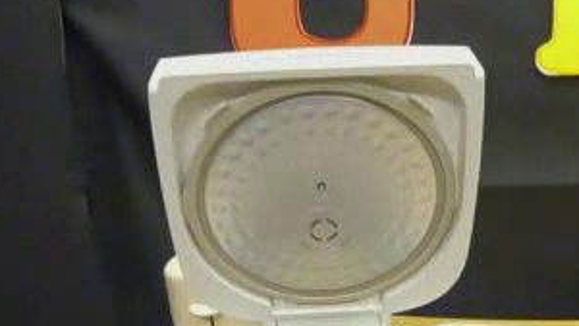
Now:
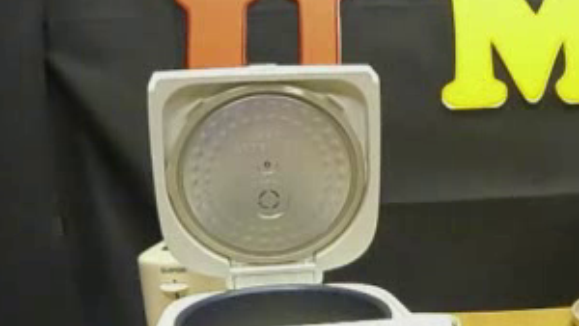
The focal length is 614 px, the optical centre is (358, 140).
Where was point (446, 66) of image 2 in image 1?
[542, 23]
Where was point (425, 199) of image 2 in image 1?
[518, 182]
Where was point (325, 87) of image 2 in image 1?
[402, 84]
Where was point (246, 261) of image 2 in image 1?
[292, 301]
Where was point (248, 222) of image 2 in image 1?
[295, 256]
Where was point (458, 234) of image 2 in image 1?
[554, 223]
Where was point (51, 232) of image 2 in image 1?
[78, 213]
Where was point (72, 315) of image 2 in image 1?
[101, 313]
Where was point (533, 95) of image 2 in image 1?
out of view
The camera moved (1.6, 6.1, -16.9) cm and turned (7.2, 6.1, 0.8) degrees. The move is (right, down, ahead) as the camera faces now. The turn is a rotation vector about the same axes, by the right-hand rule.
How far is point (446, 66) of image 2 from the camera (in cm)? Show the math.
In image 1: (542, 23)
Lens distortion: too large to triangulate
Depth by eye ≈ 99.5 cm
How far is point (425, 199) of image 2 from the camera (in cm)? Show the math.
In image 1: (518, 182)
Lens distortion: too large to triangulate
Depth by eye ≈ 98.6 cm
